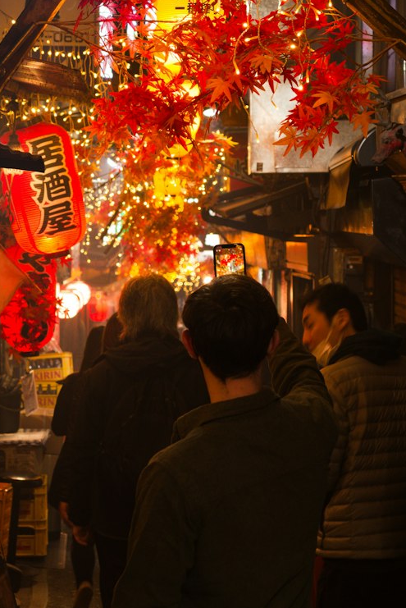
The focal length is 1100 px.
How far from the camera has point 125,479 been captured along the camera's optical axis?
7151 mm

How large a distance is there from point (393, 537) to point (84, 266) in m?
39.4

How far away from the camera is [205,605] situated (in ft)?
12.5

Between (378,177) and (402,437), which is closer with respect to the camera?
(402,437)

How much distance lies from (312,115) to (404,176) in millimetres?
2594

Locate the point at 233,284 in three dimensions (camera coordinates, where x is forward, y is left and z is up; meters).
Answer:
(4.13, -0.11, 0.07)

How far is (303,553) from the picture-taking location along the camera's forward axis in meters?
3.96

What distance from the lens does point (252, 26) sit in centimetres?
781

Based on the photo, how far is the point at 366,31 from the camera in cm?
1763

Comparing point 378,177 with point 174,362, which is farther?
point 378,177

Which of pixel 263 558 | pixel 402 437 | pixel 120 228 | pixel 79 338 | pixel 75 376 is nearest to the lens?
pixel 263 558

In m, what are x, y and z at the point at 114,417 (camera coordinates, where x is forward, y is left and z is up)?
(7.31, 0.59, -0.75)

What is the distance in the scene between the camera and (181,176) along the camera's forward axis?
48.7ft

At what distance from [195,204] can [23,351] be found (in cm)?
783

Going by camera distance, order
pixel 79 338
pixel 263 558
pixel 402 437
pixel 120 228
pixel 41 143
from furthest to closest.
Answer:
pixel 79 338, pixel 120 228, pixel 41 143, pixel 402 437, pixel 263 558

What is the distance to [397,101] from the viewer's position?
11.4 meters

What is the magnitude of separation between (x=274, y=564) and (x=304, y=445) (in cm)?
45

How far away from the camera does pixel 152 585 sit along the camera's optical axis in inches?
146

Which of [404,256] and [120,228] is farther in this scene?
[120,228]

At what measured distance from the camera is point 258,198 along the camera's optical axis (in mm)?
18699

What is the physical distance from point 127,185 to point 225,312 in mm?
15169

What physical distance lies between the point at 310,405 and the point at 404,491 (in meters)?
2.17

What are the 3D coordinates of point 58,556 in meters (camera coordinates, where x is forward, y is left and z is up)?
(13.21, 1.76, -3.08)
